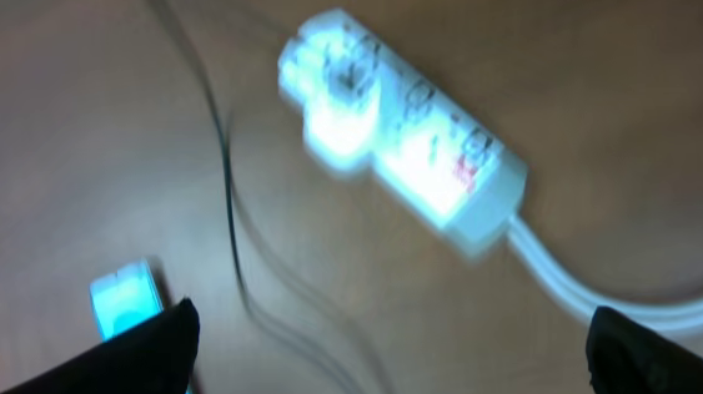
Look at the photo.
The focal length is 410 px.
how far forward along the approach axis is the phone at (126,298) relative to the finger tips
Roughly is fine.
Approximately 20 centimeters.

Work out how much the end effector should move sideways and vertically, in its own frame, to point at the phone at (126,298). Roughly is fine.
It's 23 centimeters left and 17 centimeters down.

